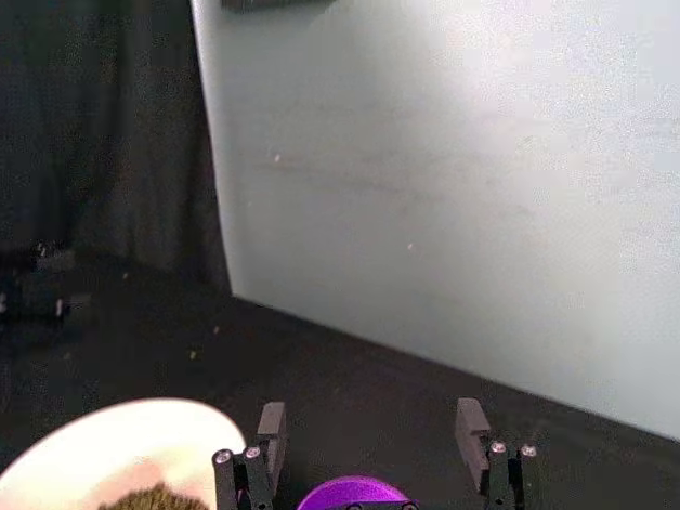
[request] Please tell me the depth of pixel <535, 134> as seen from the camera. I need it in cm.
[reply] Approximately 65.1 centimeters.
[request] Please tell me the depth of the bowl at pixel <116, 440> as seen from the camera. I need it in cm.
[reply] Approximately 28.3 centimeters.
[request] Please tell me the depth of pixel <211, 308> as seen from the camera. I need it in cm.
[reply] Approximately 60.6 centimeters.
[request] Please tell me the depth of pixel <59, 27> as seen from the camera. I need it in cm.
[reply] Approximately 76.2 centimeters.
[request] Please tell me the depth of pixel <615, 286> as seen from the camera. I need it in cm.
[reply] Approximately 64.8 centimeters.
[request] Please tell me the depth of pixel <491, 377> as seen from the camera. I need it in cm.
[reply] Approximately 79.6 centimeters.
